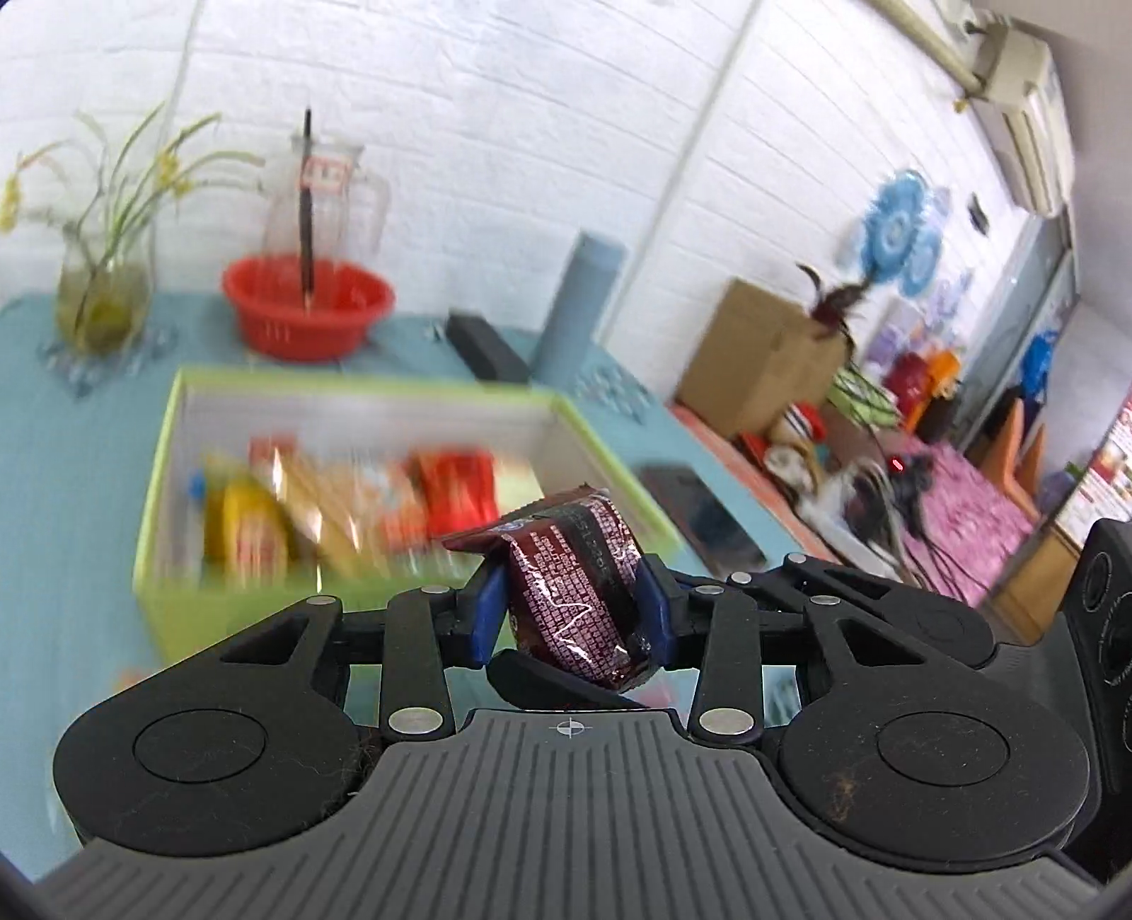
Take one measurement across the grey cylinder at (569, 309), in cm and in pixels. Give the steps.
Physical size ≈ 5.5 cm
Opposite edges: (554, 303), (599, 320)
Size in pixels = √((599 − 554)² + (320 − 303)²) = 48 px
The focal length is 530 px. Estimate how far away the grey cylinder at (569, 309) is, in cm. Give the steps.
Depth = focal length × physical size / size in pixels = 530 × 5.5 / 48 = 60.7 cm
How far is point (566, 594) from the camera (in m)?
0.131
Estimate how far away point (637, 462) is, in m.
0.554
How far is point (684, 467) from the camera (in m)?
0.565
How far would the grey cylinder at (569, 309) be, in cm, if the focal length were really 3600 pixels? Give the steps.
Depth = focal length × physical size / size in pixels = 3600 × 5.5 / 48 = 412.5 cm
